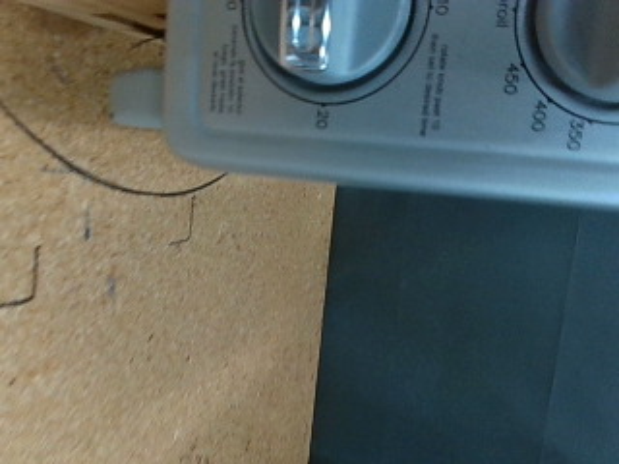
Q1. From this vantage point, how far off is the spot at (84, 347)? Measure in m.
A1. 0.243

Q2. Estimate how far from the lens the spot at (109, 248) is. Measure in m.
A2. 0.248

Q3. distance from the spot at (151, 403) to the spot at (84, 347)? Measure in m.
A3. 0.065

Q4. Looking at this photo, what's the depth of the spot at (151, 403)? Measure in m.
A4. 0.294

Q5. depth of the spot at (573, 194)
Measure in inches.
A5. 5.0

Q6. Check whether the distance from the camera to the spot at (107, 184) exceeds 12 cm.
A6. Yes.

